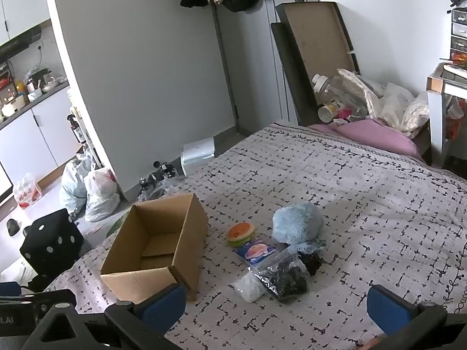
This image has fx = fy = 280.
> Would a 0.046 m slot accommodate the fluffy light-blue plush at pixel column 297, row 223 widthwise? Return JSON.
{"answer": false}
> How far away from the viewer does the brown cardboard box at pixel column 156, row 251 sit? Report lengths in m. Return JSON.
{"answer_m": 0.563}
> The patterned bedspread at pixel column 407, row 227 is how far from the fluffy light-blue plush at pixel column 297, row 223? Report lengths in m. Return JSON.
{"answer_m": 0.212}
